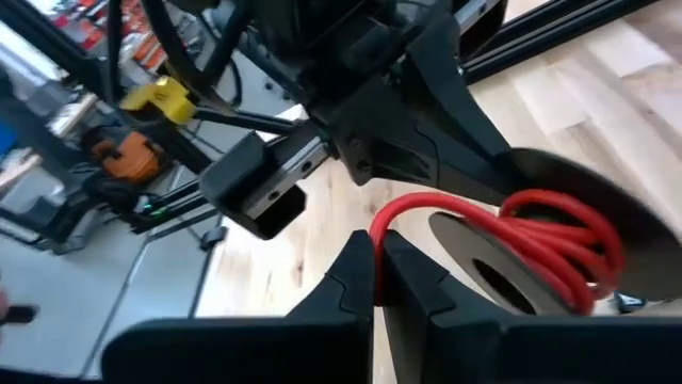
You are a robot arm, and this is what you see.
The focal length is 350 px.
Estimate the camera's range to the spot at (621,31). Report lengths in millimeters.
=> 392 millimeters
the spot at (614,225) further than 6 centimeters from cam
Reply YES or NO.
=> YES
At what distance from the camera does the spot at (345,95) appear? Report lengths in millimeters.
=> 138 millimeters
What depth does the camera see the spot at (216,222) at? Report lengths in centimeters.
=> 60.3 centimeters
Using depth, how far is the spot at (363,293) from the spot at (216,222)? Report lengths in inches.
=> 22.9 inches
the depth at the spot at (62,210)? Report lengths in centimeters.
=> 307.1 centimeters
